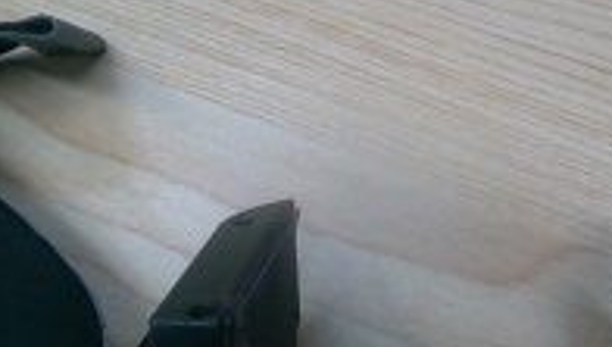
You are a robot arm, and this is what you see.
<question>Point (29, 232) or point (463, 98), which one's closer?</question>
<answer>Point (29, 232).</answer>
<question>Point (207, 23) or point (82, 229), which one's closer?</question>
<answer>Point (82, 229).</answer>
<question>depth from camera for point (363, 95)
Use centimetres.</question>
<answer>Around 13.6 cm.</answer>
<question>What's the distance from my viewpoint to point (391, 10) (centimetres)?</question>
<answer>Around 14.8 cm.</answer>
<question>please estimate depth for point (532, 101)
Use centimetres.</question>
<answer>Around 13.1 cm.</answer>
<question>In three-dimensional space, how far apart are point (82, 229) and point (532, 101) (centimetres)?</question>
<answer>Around 8.7 cm.</answer>
